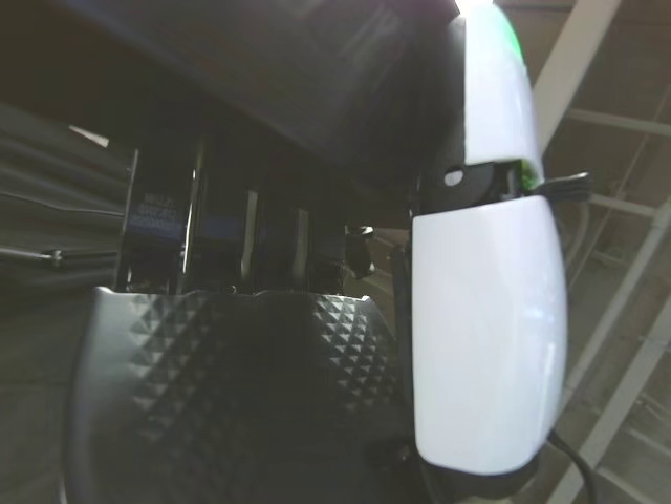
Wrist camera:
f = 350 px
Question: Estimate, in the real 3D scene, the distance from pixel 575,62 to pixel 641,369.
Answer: 152 centimetres.

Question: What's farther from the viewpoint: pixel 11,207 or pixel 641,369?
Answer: Pixel 641,369.

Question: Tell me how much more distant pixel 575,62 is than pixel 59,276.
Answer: 121 centimetres.

